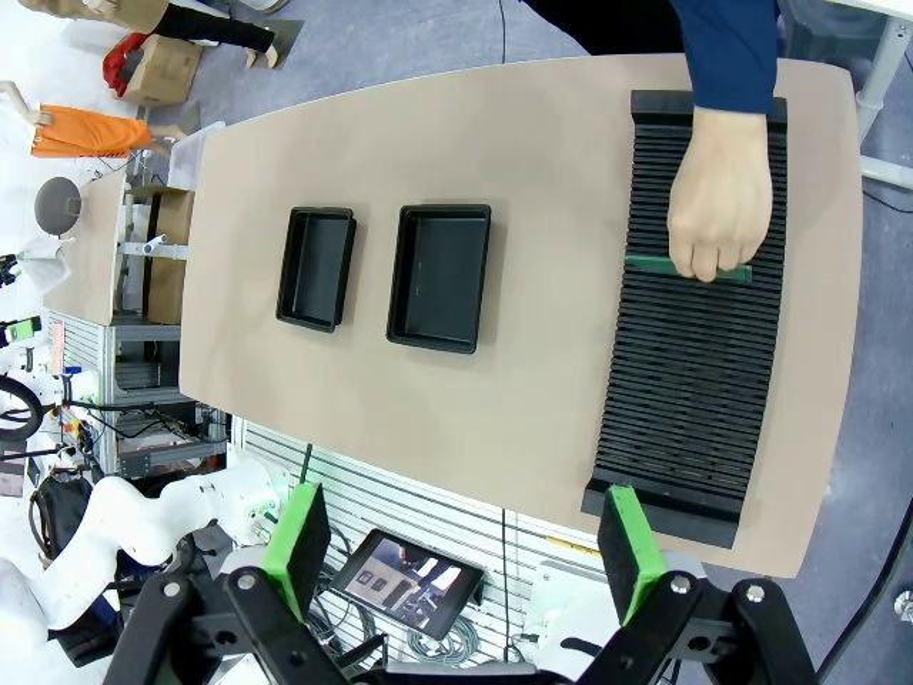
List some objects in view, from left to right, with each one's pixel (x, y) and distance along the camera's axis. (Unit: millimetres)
1. black backpack: [62, 498], 1540 mm
2. orange cloth: [73, 132], 1917 mm
3. red bag: [113, 63], 2288 mm
4. cardboard box: [166, 281], 2013 mm
5. cardboard box: [167, 67], 2357 mm
6. black plastic tray: [320, 241], 801 mm
7. black tablet: [425, 591], 798 mm
8. black plastic tray: [435, 301], 692 mm
9. black slotted rack: [692, 361], 507 mm

